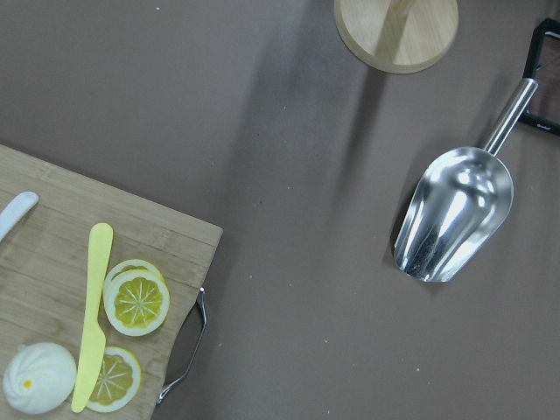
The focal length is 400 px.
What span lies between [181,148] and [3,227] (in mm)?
183

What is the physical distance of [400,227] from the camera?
448 millimetres

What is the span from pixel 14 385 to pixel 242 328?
0.204 m

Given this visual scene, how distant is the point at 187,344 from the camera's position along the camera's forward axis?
0.406m

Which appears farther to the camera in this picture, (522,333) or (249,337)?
(522,333)

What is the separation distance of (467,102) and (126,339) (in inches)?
17.85

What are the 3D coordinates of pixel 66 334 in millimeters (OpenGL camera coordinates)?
(-203, -119, -382)

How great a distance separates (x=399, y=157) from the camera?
46.0 centimetres

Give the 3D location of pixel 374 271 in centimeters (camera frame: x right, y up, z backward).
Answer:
(10.2, -6.8, -43.8)

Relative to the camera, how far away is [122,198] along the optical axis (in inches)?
16.01

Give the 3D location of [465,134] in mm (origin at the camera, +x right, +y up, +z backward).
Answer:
(215, 87, -471)

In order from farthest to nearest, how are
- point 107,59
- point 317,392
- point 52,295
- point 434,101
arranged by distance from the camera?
point 434,101 > point 107,59 > point 317,392 > point 52,295

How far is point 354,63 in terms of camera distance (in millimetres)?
471

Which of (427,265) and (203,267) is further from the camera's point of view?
(427,265)

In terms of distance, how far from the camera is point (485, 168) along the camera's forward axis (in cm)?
42.6

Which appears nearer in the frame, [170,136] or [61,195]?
[61,195]

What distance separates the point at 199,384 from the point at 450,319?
0.273 m

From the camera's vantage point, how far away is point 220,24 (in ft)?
1.517

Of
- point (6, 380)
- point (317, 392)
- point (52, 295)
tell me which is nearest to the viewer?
point (6, 380)

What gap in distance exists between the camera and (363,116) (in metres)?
0.462

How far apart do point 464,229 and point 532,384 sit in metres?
0.187

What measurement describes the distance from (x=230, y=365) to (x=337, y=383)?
0.111m

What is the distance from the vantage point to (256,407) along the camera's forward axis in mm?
405
